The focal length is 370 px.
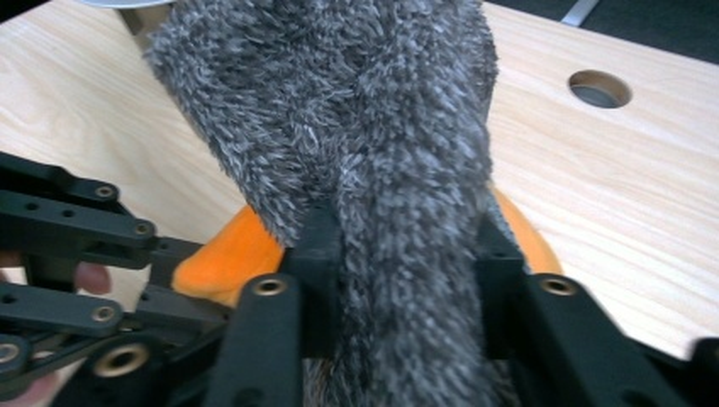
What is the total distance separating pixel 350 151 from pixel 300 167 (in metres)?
0.014

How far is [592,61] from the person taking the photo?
1.081 ft

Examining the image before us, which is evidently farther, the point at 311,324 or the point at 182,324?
the point at 182,324

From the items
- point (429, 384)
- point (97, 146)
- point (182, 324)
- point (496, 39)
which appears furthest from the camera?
point (496, 39)

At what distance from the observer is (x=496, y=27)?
36.3cm

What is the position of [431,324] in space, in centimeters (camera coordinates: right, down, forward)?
(1.3, 2.3, 6.8)

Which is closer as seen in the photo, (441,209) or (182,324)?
(441,209)

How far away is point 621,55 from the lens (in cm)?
33.4

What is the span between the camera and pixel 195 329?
10.5cm

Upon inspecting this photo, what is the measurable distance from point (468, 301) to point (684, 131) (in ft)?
1.034

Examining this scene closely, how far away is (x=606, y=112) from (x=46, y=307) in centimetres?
35.8

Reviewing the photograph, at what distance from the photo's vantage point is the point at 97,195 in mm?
144

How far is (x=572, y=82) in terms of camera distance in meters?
0.320

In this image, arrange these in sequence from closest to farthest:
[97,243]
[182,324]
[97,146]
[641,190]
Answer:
[182,324] < [97,243] < [641,190] < [97,146]

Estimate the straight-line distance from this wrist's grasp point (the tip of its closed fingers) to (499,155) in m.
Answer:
0.188

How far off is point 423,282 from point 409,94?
0.041 metres

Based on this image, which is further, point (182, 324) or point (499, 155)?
point (499, 155)

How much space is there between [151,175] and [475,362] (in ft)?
0.881

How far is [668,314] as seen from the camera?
0.202 metres

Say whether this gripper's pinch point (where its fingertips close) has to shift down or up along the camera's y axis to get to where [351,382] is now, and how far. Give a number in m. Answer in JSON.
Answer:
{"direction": "down", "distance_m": 0.031}

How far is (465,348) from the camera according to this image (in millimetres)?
67

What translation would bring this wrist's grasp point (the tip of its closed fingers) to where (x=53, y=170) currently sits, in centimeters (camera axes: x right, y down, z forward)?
(-12.6, -1.9, 2.8)

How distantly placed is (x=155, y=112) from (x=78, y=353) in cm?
24.5

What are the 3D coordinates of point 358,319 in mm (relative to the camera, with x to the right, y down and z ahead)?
(0, 25, 78)

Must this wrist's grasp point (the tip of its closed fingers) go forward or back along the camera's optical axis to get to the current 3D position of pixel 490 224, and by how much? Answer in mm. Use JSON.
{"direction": "back", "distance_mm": 27}

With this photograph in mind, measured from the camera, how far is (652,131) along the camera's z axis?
279 mm

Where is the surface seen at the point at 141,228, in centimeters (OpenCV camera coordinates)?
(-8.5, 1.0, 14.3)
